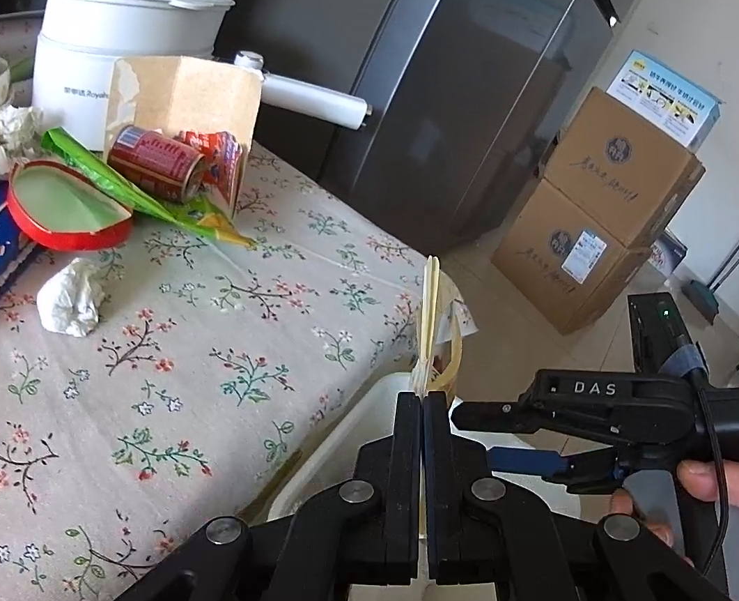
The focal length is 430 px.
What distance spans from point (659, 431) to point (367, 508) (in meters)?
0.154

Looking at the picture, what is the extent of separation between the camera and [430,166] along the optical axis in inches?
30.50

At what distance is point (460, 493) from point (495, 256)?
4.099ft

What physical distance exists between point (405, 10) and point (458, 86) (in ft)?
0.630

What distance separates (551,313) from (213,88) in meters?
1.074

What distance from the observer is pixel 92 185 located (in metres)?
0.313

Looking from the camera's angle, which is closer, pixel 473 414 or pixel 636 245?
pixel 473 414

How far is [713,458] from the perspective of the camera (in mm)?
140

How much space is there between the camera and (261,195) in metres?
0.452

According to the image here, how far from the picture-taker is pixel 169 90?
360mm

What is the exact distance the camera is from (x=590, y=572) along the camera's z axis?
0.193 ft

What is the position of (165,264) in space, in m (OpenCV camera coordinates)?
(-0.165, -0.028, 0.317)

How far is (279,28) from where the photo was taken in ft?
2.093

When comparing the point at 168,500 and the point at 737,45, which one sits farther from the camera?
the point at 737,45

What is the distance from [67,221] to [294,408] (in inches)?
8.44

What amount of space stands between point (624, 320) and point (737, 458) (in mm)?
1471

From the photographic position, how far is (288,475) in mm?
281

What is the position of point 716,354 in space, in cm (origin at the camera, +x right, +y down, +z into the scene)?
(173.4, 28.4, 162.8)

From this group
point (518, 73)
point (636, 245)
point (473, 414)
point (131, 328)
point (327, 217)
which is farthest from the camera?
point (636, 245)

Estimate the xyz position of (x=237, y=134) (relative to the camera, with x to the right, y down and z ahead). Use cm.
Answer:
(-12.3, -14.9, 35.6)

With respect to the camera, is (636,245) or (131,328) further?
(636,245)

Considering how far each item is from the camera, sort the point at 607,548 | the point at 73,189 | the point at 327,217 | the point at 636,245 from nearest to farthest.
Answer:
the point at 607,548, the point at 73,189, the point at 327,217, the point at 636,245

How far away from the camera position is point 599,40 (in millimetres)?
904
